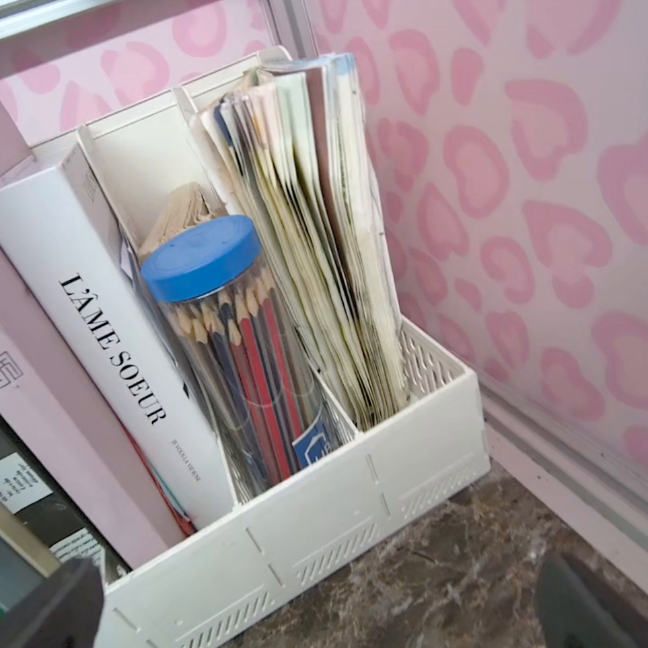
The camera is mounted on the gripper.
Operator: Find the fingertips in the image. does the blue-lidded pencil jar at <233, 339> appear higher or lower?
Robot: higher
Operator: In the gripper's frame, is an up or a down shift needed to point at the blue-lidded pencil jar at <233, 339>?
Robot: down
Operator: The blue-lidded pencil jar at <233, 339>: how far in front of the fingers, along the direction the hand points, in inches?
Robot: 6.3 in
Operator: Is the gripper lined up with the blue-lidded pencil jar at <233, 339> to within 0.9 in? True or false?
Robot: false
